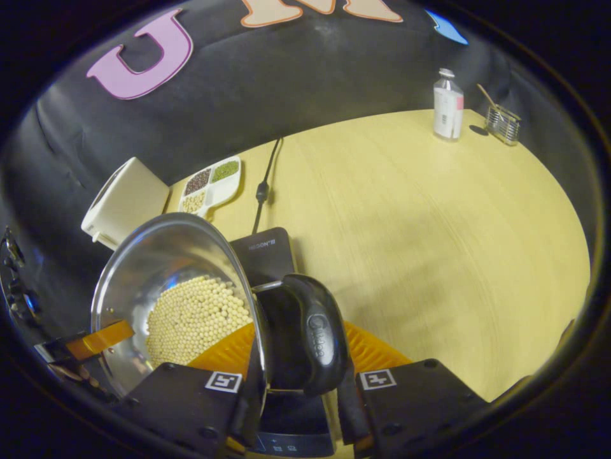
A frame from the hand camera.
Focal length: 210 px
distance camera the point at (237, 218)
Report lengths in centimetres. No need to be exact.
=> 34 centimeters.
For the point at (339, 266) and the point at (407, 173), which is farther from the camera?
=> The point at (407, 173).
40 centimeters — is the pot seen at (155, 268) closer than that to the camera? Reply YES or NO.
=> YES.
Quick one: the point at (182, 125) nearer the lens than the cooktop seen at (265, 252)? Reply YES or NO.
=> NO.
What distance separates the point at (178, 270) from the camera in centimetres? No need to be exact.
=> 21 centimeters.
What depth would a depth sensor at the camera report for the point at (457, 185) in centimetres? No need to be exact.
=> 26 centimeters.
